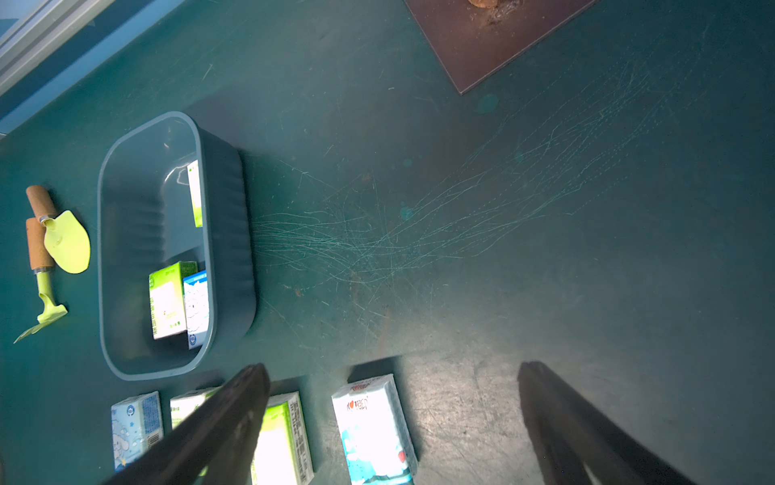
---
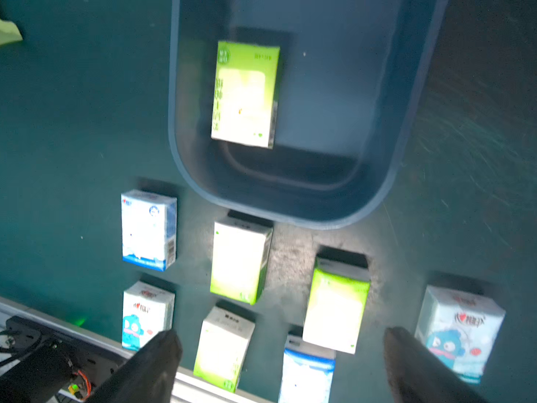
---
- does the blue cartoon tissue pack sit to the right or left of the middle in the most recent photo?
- Right
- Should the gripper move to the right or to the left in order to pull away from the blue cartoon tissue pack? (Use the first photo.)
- Right
